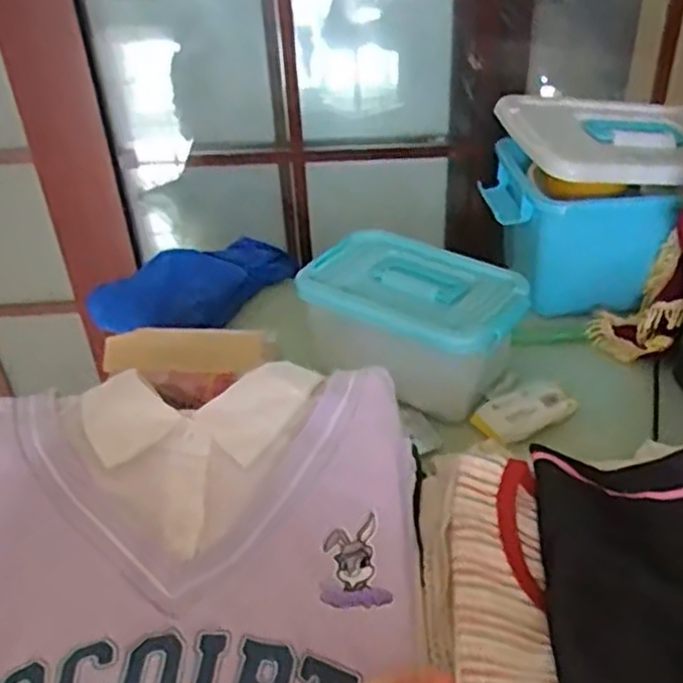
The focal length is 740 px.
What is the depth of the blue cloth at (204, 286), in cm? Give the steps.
Edge pixels: (86, 306), (296, 272)
Actual size ~ 23.8 cm
Size in pixels = sqrt((296 - 86)**2 + (306 - 272)**2) = 213 px
Distance = focal length * actual size / size in pixels = 740 * 23.8 / 213 = 82.7 cm
